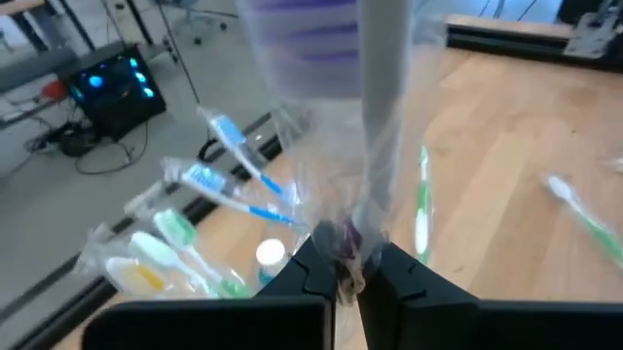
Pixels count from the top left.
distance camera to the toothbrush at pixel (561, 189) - 35 cm
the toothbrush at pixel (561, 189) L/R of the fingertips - right
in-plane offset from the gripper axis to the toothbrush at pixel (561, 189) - 27 cm to the right and 8 cm down
